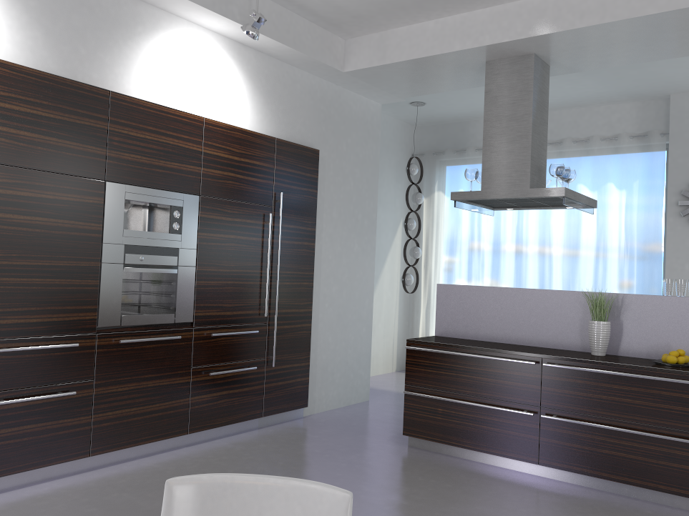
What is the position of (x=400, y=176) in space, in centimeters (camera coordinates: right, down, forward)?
(78, -113, 884)

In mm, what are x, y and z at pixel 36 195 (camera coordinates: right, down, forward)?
(-1843, -374, 3798)

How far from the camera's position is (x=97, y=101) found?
162 inches

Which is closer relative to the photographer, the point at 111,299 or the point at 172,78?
the point at 111,299

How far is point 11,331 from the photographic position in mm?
3705

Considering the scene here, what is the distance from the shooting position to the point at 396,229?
878 centimetres

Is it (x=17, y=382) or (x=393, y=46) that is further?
(x=393, y=46)

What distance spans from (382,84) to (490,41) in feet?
4.67

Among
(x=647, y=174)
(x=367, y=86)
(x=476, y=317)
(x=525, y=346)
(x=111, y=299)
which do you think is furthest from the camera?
(x=647, y=174)

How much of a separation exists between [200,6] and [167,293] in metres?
2.05

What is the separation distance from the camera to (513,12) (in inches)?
191

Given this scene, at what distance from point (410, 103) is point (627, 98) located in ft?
8.25

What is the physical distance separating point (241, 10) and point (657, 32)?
306 cm

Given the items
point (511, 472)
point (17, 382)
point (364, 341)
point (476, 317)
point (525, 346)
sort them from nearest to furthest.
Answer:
point (17, 382)
point (511, 472)
point (525, 346)
point (476, 317)
point (364, 341)

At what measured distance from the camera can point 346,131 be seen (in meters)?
6.37

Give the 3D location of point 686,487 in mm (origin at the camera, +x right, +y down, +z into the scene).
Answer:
(2077, 1397, 3857)

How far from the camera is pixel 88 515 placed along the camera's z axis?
11.3ft

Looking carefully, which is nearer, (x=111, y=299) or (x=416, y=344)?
(x=111, y=299)

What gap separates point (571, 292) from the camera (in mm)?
4778

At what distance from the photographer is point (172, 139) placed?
4.58 meters

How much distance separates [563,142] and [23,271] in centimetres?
628

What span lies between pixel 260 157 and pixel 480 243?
13.3 feet

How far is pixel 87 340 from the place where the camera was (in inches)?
161
